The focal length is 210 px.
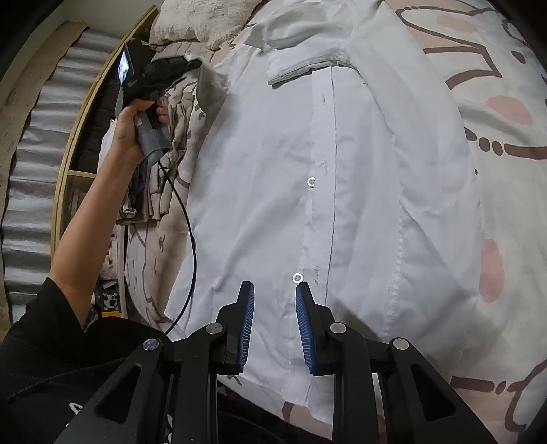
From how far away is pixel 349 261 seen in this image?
170 mm

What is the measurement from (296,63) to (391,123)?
7.06 inches

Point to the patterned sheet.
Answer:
(496, 102)

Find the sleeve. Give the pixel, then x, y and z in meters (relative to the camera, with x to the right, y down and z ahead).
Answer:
[210, 85], at (-0.118, -0.276, 0.307)

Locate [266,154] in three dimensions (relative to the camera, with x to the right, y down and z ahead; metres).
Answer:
(-0.010, -0.098, 0.245)

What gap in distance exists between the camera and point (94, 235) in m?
0.225

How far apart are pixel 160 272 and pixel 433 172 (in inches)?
18.67

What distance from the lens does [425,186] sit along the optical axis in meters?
0.132

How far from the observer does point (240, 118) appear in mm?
289

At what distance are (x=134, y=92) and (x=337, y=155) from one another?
266 mm

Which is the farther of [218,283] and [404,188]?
[218,283]

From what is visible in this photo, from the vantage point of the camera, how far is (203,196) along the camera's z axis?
0.326 meters

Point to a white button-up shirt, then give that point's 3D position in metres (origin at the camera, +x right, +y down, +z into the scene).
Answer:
(359, 191), at (0.073, -0.037, 0.169)

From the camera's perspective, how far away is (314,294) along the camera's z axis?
7.37 inches

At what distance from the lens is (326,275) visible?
0.182 m

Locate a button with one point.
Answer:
(296, 277)

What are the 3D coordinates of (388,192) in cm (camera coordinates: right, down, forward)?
(9.4, -3.4, 15.2)

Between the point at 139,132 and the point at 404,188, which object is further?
the point at 139,132

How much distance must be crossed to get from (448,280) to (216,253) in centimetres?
27.1

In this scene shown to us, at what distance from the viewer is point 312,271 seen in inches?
7.54

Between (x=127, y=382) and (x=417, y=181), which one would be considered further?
(x=417, y=181)
